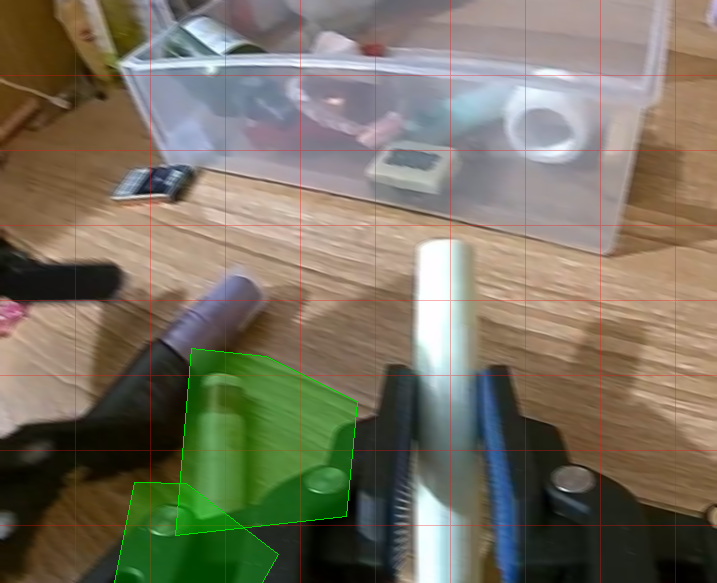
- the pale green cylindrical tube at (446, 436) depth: 11 cm.
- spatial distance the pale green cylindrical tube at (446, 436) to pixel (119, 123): 39 cm.
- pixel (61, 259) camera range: 27 cm.
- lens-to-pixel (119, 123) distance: 38 cm.
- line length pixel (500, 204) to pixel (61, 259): 25 cm.
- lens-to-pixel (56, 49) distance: 46 cm.
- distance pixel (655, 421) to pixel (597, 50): 23 cm.
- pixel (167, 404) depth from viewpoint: 16 cm.
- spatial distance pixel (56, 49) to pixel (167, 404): 52 cm.
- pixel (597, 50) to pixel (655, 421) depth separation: 12 cm.
